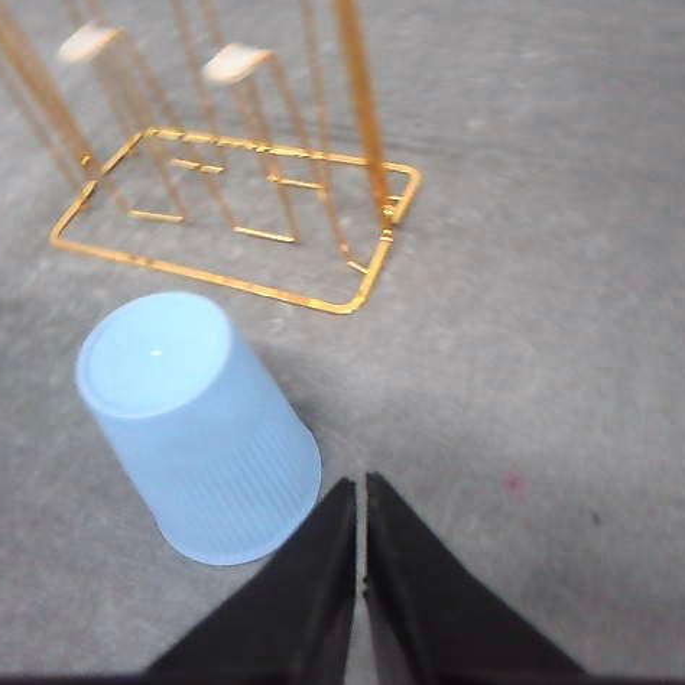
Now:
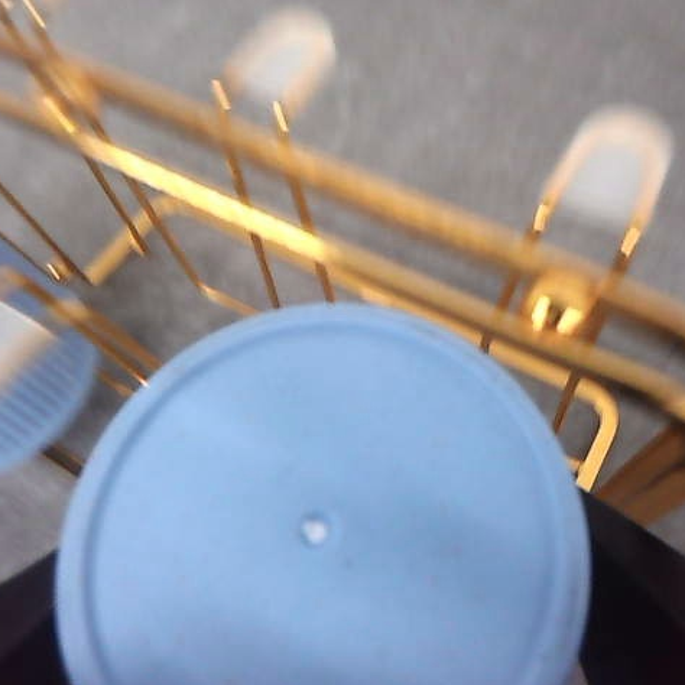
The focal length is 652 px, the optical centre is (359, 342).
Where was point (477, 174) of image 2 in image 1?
[334, 91]
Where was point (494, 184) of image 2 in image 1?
[345, 94]
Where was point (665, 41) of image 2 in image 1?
[439, 17]
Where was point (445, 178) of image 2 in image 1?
[315, 96]
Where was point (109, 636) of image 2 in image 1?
on the gripper
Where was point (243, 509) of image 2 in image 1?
moved
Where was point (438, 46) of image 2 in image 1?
[306, 40]
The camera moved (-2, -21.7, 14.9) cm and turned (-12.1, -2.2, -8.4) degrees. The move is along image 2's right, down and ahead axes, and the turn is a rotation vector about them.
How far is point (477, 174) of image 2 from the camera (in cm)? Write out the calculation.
Same point in image 1: (334, 91)
Lens distortion: small
With the camera's turn undone = (334, 91) rotated by (12.1, 2.2, 8.4) degrees = (410, -83)
Shift in y = -83 − 174 = -257 px
Pixels from centre = -83 − 342 = -425 px
Depth = (focal length × move down − pixels from centre × move ahead) / shift = (652 × (-21.7) − (-425) × 14.9) / (-257) = (-14148.4 − (-6332.5)) / (-257) = -7815.9 / (-257) = 30.4 cm
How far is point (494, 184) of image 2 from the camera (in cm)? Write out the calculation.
Same point in image 1: (345, 94)
Lens distortion: small
With the camera's turn undone = (345, 94) rotated by (12.1, 2.2, 8.4) degrees = (421, -77)
Shift in y = -77 − 184 = -261 px
Pixels from centre = -77 − 342 = -419 px
Depth = (focal length × move down − pixels from centre × move ahead) / shift = (652 × (-21.7) − (-419) × 14.9) / (-261) = (-14148.4 − (-6243.1)) / (-261) = -7905.3 / (-261) = 30.3 cm
